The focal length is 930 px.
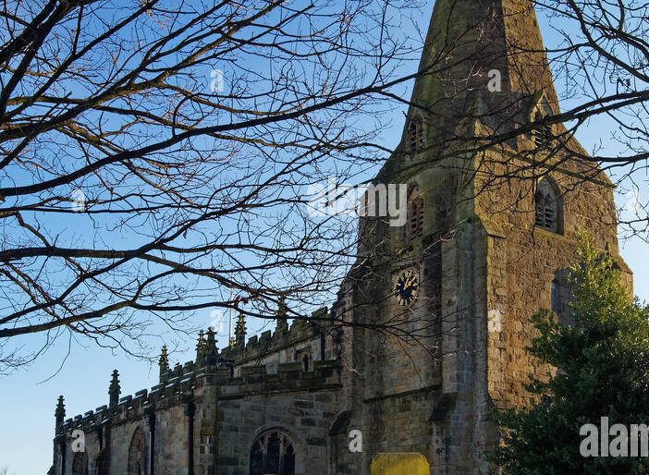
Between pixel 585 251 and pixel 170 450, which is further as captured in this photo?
pixel 170 450

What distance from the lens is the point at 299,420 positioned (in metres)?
27.1

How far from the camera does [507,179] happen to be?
7.42m

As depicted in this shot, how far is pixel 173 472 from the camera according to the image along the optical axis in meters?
30.3

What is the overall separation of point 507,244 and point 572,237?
3.14 m

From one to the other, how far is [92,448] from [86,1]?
1485 inches

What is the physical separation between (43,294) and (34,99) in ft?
5.31

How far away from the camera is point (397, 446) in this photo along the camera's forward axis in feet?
85.0

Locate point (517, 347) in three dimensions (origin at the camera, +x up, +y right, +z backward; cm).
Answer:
(-294, 514, -2467)

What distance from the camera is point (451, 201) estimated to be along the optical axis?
2704cm

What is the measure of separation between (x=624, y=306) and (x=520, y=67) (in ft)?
33.5

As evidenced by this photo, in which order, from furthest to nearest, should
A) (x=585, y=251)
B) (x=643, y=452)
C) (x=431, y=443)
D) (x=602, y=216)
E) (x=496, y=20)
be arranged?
(x=602, y=216) > (x=431, y=443) > (x=585, y=251) > (x=643, y=452) > (x=496, y=20)

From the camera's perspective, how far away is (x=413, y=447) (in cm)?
2529

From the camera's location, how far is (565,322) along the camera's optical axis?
2641 centimetres

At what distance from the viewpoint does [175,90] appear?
7.65 metres

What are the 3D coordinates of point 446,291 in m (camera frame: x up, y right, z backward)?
(-1.46, 3.31, -25.09)

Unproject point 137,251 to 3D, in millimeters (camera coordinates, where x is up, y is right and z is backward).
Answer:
(-101, -1299, -6549)

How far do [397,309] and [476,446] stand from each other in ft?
16.6

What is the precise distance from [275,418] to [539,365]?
25.0 ft

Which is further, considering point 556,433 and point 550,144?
point 556,433

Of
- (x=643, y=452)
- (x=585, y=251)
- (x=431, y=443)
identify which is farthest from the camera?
(x=431, y=443)

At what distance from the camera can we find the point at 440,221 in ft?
34.2

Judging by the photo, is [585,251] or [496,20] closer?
[496,20]
